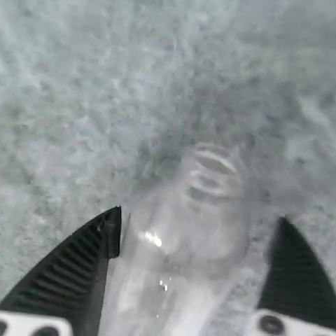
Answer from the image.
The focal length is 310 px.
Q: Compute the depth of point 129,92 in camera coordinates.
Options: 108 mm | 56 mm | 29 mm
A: 108 mm
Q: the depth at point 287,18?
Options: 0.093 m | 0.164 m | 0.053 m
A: 0.093 m
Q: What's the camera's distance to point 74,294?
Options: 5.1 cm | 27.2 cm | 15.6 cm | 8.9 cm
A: 8.9 cm
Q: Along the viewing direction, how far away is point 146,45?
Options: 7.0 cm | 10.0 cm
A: 10.0 cm
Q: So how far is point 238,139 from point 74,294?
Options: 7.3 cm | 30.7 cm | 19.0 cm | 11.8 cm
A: 7.3 cm
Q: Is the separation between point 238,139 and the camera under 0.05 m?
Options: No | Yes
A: No
